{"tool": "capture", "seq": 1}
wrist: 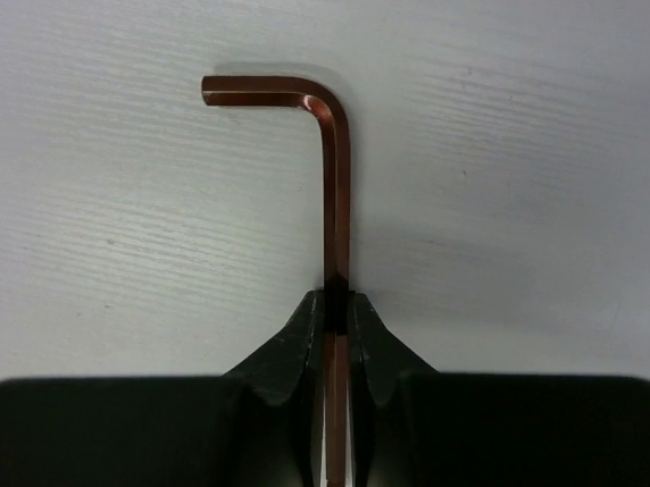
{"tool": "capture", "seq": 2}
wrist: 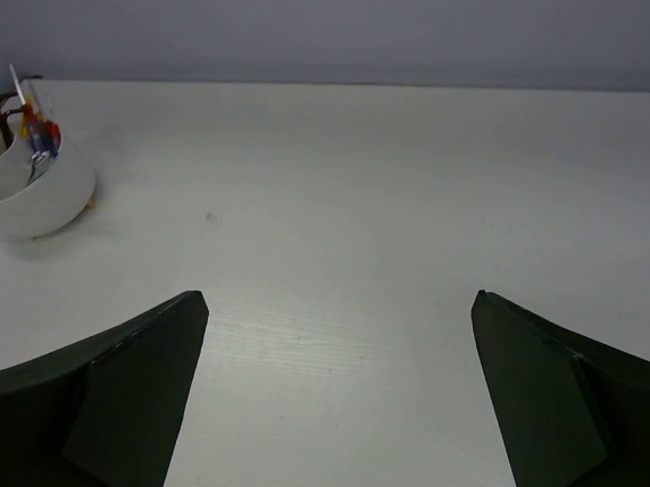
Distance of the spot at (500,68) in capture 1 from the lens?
approx. 116 mm

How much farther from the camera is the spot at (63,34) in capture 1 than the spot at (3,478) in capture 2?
54 mm

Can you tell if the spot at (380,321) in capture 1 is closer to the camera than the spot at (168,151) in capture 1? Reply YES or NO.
YES

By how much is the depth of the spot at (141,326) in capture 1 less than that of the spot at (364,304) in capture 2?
326 mm

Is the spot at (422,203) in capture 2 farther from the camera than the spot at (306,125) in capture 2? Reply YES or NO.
NO

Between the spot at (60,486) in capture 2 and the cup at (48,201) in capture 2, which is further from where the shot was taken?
the cup at (48,201) in capture 2

